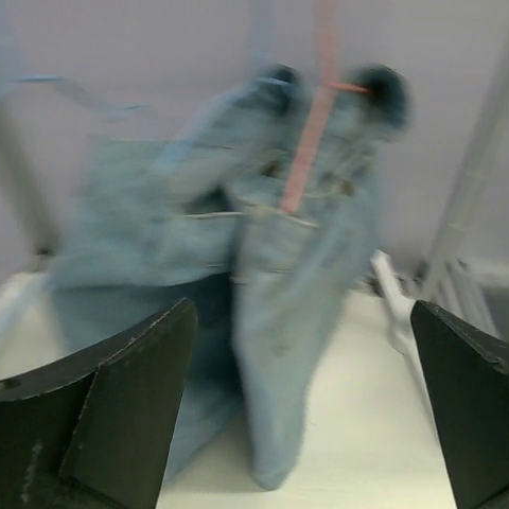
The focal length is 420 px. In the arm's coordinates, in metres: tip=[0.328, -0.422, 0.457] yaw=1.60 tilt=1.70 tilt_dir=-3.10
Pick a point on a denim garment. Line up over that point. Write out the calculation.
Denim garment: pixel (300, 264)
Going straight down, the gripper lands: below the picture
Gap right in the picture ~ 0.001 m
Gap up in the picture ~ 0.133 m
Picture right, in the arm's axes = (cos(yaw), sin(yaw)) = (cos(1.60), sin(1.60)) = (-0.029, 1.000)
Picture up, in the arm's axes = (-sin(yaw), cos(yaw)) = (-1.000, -0.029)
Move = gap right * picture right + gap up * picture up = 0.001 * (-0.029, 1.000) + 0.133 * (-1.000, -0.029) = (-0.133, -0.003) m
Goal = tip + move = (0.328, -0.422) + (-0.133, -0.003) = (0.195, -0.425) m
Length of the move = sqrt((-0.133)**2 + (-0.003)**2) = 0.133 m
Lined up before moving (within 0.02 m)? 0.133 >= 0.02, so no
